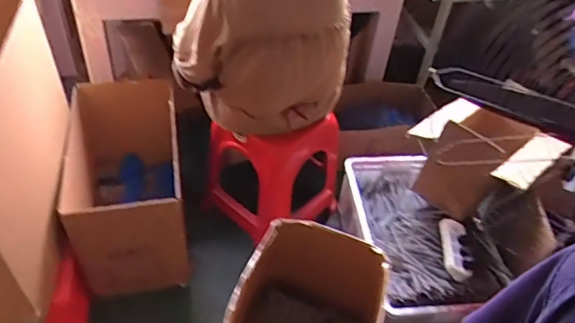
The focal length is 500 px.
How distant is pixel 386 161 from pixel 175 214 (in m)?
0.834

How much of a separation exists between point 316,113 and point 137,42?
1.083 meters

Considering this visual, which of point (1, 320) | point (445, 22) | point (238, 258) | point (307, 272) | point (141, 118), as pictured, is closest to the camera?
point (1, 320)

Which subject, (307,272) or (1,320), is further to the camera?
(307,272)

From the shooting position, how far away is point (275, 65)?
4.209 ft

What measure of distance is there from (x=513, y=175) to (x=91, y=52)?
1472mm

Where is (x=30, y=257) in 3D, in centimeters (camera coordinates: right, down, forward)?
(-65.4, 24.4, 127.6)

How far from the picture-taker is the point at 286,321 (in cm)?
146.6

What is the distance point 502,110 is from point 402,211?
86.6cm

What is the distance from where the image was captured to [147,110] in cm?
181.4

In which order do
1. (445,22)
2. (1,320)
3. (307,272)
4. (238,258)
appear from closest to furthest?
(1,320), (307,272), (238,258), (445,22)

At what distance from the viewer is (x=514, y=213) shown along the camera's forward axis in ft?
3.124

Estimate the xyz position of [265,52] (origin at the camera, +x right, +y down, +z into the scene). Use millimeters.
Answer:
(-54, -268, 1230)

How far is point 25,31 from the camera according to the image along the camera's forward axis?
1.196 meters

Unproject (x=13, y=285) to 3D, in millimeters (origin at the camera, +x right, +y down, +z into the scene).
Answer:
(-615, 279, 1126)

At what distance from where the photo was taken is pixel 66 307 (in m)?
1.438

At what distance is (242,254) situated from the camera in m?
1.679

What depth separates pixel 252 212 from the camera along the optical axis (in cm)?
178.1

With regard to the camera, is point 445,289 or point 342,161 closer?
point 445,289

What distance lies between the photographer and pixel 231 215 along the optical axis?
1720mm

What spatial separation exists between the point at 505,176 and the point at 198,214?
95.9 centimetres

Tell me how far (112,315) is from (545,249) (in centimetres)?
125.1

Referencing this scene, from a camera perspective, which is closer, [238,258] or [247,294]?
[247,294]
